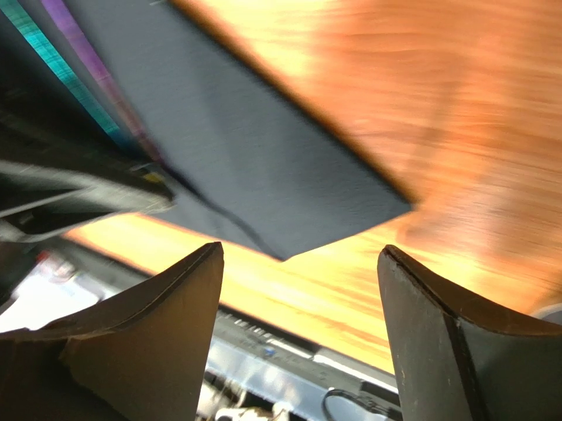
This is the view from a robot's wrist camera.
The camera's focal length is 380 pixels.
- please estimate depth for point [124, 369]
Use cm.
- 7.1 centimeters
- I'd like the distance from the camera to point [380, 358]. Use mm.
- 282 millimeters
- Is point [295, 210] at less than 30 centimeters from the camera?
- yes
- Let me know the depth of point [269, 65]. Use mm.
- 113 millimeters
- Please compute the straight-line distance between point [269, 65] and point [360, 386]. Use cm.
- 34.0 centimeters
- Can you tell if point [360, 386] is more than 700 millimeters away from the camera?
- no
